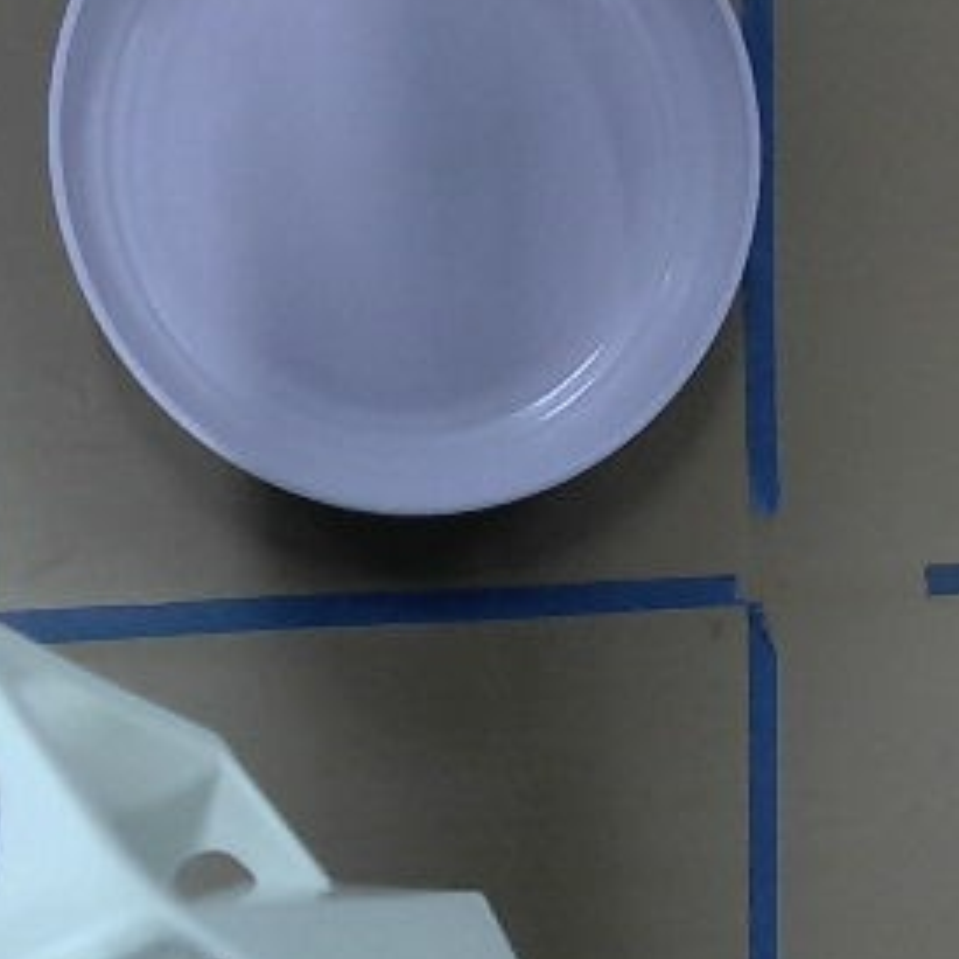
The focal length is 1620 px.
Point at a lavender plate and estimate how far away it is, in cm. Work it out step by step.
Position in the image: (407, 134)
Endpoints: (47, 147), (761, 147)
Apparent size = 761 - 47 = 714 px
Actual size ≈ 20.6 cm
Depth = focal length · actual size / apparent size = 1620 · 20.6 / 714 = 46.7 cm
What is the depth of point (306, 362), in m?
0.462
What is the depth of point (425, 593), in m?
0.490
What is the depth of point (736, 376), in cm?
51.0
